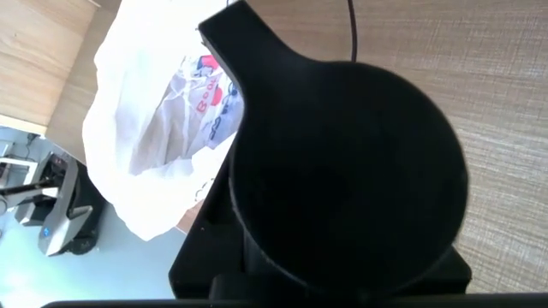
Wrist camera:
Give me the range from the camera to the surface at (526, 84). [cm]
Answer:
Estimated at 21.9 cm.
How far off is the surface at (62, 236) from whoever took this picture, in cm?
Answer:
147.1 cm from the camera.
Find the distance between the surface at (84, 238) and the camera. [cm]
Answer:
I'd say 159.6 cm.
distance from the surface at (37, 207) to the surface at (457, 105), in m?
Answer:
approx 2.016 m
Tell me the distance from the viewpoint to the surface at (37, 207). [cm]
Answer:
Roughly 155.0 cm.
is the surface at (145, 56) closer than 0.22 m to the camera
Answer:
no
